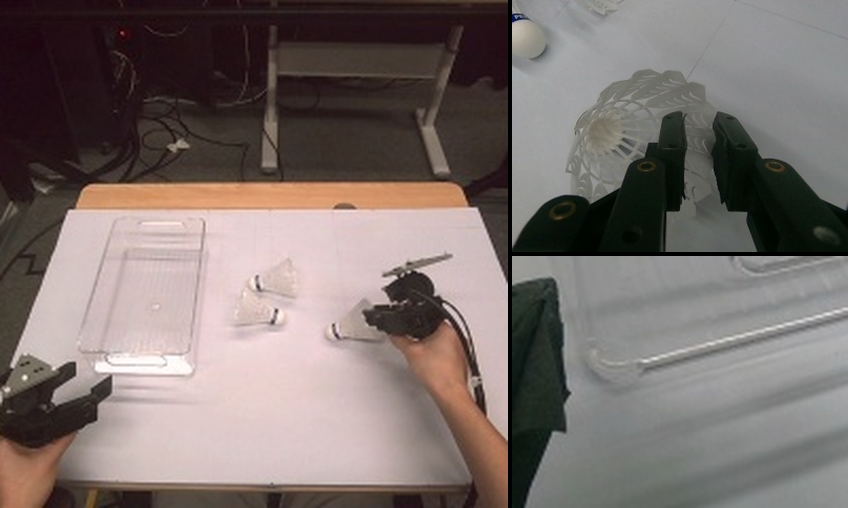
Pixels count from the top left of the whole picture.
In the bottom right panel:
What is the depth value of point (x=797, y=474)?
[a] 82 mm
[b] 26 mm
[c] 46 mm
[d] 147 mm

d

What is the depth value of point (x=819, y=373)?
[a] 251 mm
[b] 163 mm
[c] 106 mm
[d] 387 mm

b

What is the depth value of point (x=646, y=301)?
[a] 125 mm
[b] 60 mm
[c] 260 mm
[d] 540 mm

a

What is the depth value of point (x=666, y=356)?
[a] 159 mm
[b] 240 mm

a

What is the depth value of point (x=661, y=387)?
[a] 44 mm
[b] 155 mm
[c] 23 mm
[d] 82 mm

b

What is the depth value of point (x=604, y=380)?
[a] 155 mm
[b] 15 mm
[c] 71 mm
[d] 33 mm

a

